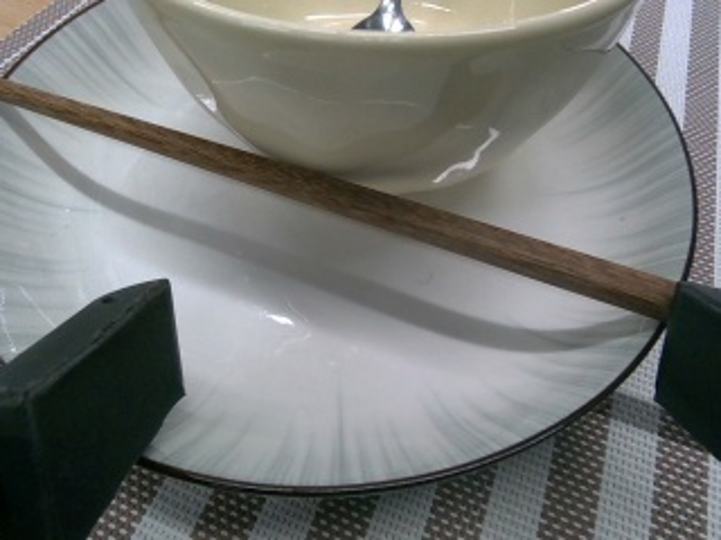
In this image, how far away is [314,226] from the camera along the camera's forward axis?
13.7 cm

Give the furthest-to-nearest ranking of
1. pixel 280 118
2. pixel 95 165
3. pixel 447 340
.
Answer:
pixel 95 165
pixel 447 340
pixel 280 118

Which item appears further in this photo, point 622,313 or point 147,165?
point 147,165

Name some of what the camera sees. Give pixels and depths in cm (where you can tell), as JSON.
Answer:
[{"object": "metal spoon", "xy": [386, 16]}, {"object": "white plate", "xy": [237, 372], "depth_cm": 11.2}, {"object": "cream bowl", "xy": [381, 93], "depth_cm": 8.1}, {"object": "striped placemat", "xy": [688, 473], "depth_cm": 10.8}, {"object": "dark wooden chopstick", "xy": [348, 201], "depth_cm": 10.4}]

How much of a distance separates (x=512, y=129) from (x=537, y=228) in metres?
0.041

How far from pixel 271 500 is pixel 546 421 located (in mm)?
61

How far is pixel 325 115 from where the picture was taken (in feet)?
0.290

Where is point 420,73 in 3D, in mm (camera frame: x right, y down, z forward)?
(9, -31, 76)

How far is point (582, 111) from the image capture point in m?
0.145

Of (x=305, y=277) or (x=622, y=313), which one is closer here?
(x=622, y=313)

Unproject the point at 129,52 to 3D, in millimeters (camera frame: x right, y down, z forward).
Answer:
(-74, -69, 157)

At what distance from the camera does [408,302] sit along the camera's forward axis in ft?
0.405

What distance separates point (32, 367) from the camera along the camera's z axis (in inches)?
2.36

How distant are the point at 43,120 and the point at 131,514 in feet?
0.347

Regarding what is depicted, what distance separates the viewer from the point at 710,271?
136 mm

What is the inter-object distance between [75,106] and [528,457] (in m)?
0.136

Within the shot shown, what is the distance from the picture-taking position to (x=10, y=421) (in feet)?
0.178

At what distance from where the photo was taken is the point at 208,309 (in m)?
0.123
